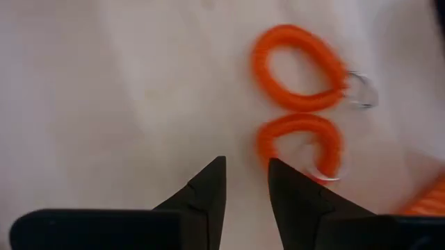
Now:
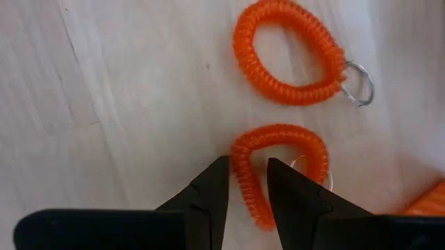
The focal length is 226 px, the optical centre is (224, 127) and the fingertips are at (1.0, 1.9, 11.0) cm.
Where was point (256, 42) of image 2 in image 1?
[269, 61]
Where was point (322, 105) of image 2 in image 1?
[330, 109]
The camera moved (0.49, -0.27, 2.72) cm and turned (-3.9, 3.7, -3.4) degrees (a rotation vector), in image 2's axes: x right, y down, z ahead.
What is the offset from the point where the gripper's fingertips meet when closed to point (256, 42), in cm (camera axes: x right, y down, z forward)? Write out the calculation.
In image 1: (269, 61)
Lens distortion: small
Corrected for the turn = (269, 61) rotated by (3.9, -3.7, 3.4) degrees = (259, 47)
Shift in y = 47 - 42 = 5 px, too small to triangulate
Depth by eye: about 10.9 cm
Right of the camera = (x - centre x) * depth / focal length = (256 - 224) * 10.9 / 226 = 1.5 cm
Down from the camera = (y - centre y) * depth / focal length = (42 - 127) * 10.9 / 226 = -4.1 cm
From the fingertips = (right, down, depth) - fingertips = (1.5, -4.1, 10.9) - (1.0, 1.9, 11.0) = (0.5, -6.0, -0.1) cm
If I closed now, would that point be between the fingertips? no
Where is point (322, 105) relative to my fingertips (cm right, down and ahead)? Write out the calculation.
In image 1: (330, 109)
Lens distortion: small
Corrected for the turn = (330, 109) rotated by (3.9, -3.7, 3.4) degrees = (315, 100)
Shift in x = 315 - 322 = -7 px, too small to triangulate
Depth by eye: about 10.9 cm
Right of the camera = (x - centre x) * depth / focal length = (322 - 224) * 10.9 / 226 = 4.7 cm
Down from the camera = (y - centre y) * depth / focal length = (105 - 127) * 10.9 / 226 = -1.1 cm
From the fingertips = (right, down, depth) - fingertips = (4.7, -1.1, 10.9) - (1.0, 1.9, 11.0) = (3.7, -3.0, -0.1) cm
If I closed now, would that point be between the fingertips? no
